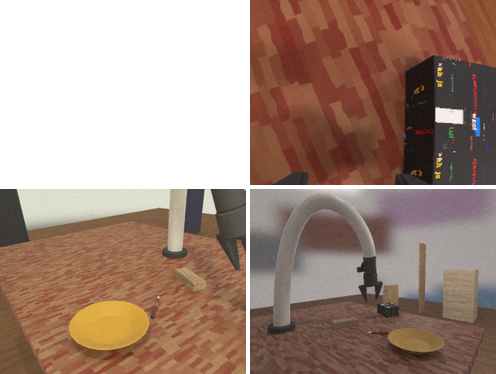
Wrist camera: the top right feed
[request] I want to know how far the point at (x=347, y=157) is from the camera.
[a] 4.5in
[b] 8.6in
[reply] b
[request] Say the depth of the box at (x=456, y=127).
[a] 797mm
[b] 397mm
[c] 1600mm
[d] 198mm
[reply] d
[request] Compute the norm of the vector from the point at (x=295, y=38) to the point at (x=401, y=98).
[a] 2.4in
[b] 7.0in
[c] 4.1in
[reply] c
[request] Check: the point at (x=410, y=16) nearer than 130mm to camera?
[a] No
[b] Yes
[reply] a
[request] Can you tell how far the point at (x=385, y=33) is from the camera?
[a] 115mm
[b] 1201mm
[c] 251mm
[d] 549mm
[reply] c
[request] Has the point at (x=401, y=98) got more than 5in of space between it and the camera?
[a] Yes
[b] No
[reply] a
